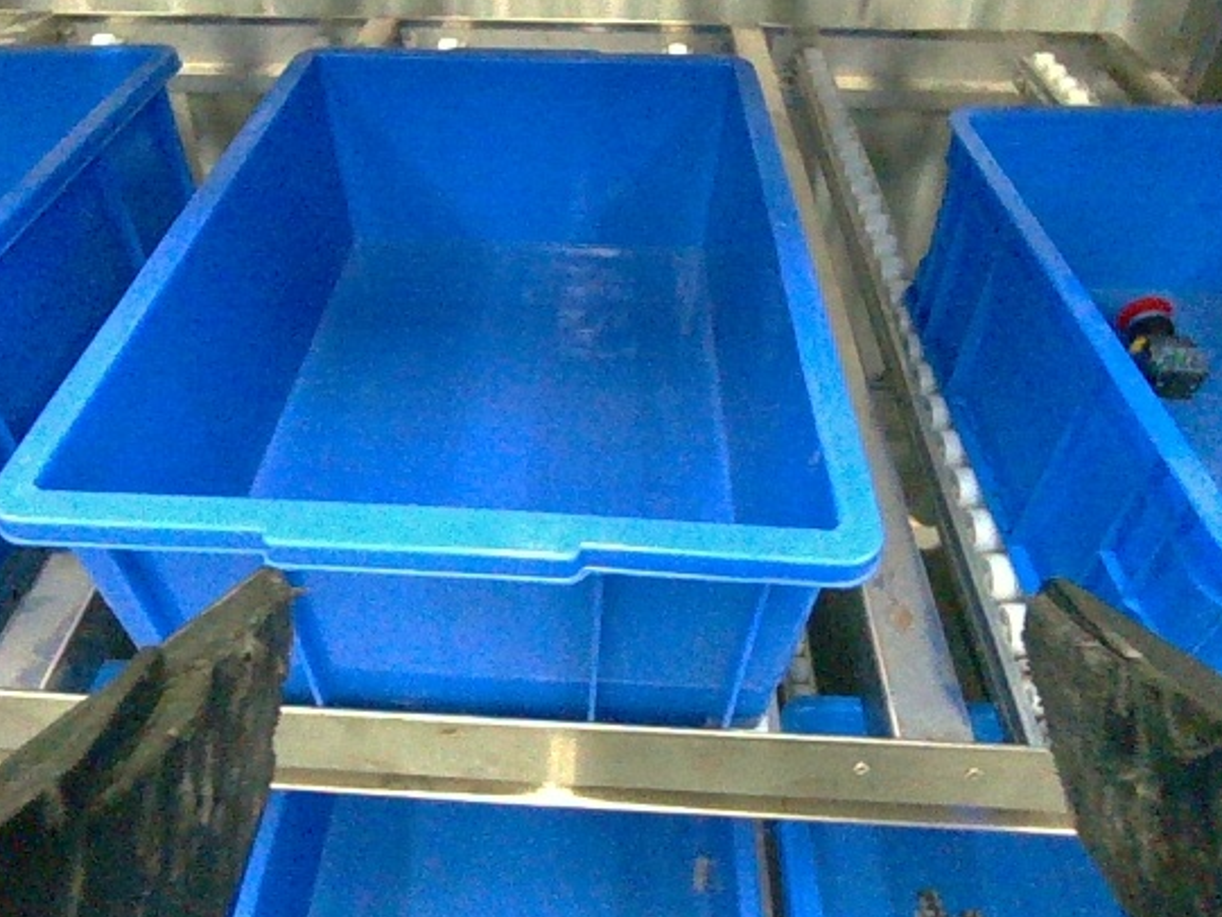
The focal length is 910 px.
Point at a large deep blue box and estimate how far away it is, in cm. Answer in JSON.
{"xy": [437, 299], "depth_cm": 74.0}
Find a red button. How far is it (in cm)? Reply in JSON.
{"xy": [1159, 346], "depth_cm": 66.1}
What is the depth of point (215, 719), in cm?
8.2
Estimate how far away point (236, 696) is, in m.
0.08
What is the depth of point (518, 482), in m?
0.58
